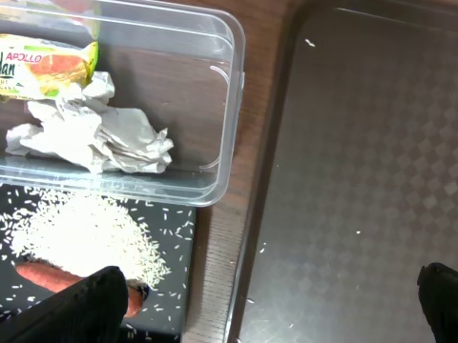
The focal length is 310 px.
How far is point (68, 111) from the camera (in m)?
0.256
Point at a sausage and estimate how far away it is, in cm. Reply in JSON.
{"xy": [51, 277], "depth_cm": 30.9}
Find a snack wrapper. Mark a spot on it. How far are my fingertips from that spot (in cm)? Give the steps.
Where the fingertips would meet: pixel (267, 281), depth ≈ 9.5 cm
Snack wrapper: pixel (25, 67), depth ≈ 27.8 cm
Ahead = object depth - fingertip depth = 27.8 - 9.5 = 18.3 cm
Right of the fingertips ≈ -22.2 cm
Down from the fingertips ≈ -12.9 cm
Total distance = √(ahead² + right² + down²) = √(18.3² + (-22.2)² + (-12.9)²) = 31.5 cm
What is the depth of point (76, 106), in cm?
26.0
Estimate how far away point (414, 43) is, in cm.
29.9
